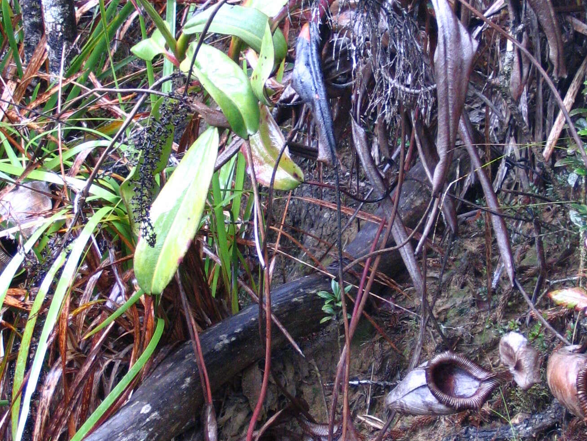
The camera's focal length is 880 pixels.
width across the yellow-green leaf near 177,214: 6 cm
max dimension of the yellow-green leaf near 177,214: 20 cm
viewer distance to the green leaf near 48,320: 115 cm
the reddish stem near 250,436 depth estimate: 104 cm
